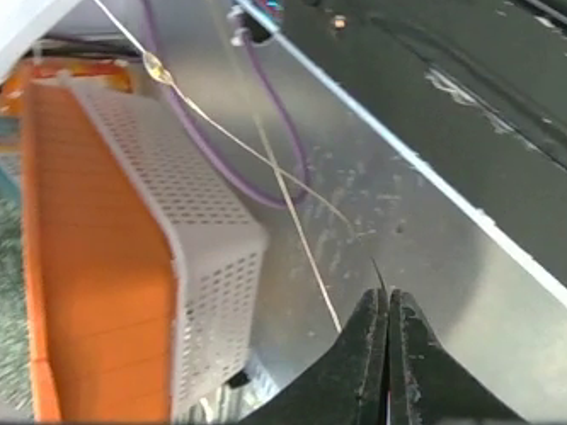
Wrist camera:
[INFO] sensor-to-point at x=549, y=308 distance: 14.3 inches
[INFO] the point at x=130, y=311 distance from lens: 21.2 inches
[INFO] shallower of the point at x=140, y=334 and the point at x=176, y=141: the point at x=140, y=334
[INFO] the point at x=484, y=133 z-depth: 15.0 inches
